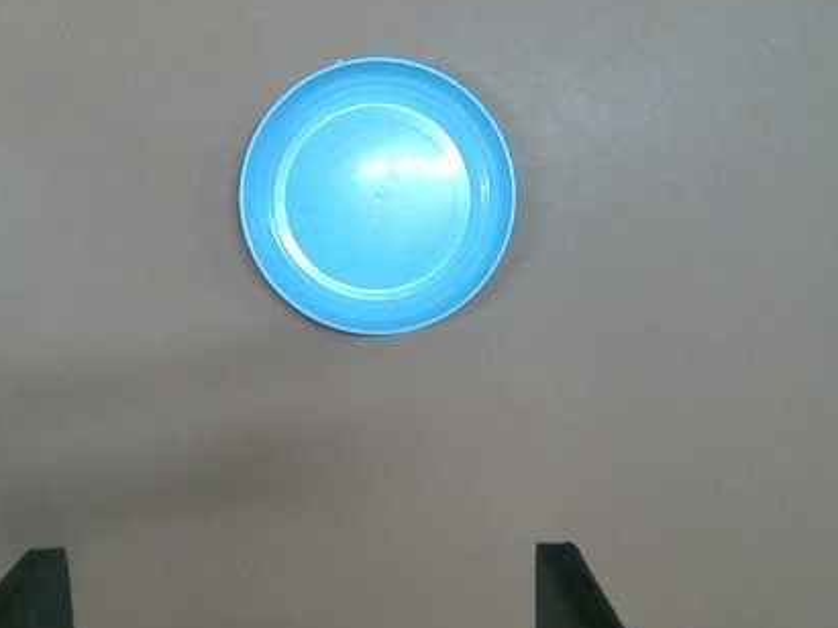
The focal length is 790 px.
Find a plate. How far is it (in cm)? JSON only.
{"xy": [376, 196], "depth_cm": 58.1}
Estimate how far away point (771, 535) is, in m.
0.591
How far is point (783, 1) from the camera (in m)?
0.565
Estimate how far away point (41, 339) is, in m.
0.606
